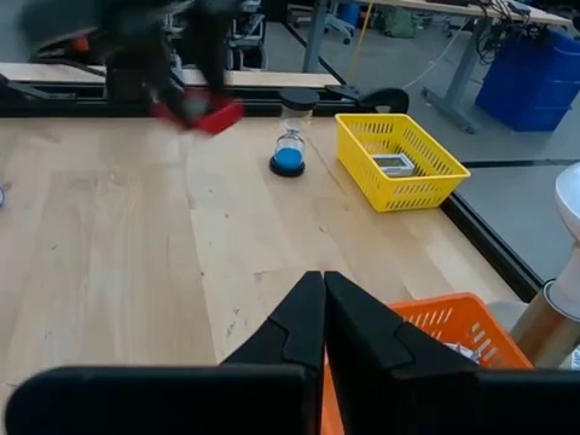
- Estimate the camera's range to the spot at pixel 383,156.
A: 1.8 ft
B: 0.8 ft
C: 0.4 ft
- A
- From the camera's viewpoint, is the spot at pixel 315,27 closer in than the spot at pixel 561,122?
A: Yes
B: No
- A
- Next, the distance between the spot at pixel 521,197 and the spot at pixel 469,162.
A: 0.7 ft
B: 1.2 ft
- B
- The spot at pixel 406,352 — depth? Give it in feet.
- 0.2 ft
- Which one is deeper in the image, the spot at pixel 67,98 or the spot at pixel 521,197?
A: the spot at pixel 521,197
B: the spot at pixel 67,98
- A
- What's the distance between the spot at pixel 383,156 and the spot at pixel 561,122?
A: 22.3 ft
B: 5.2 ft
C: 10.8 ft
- C
